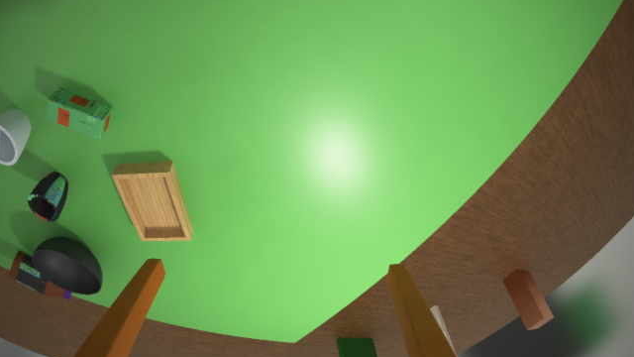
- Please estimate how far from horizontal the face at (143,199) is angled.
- About 0 degrees
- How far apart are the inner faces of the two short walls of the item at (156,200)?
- About 104 mm
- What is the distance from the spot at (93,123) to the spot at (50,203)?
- About 159 mm
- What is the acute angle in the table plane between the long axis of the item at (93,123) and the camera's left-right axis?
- About 31 degrees
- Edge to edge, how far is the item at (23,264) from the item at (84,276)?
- About 29 mm
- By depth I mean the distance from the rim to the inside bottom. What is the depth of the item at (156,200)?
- About 13 mm
